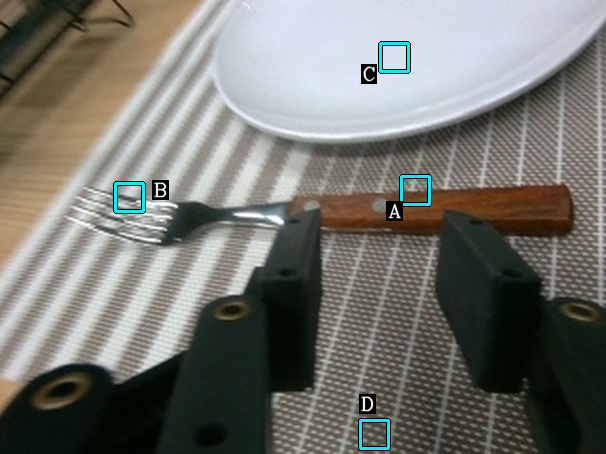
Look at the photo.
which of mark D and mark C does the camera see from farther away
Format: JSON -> {"value": "mark C"}
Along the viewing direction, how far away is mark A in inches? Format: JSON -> {"value_in": 6.1}
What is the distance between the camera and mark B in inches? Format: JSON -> {"value_in": 8.6}
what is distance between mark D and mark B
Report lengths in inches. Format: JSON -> {"value_in": 6.6}
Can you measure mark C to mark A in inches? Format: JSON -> {"value_in": 3.2}
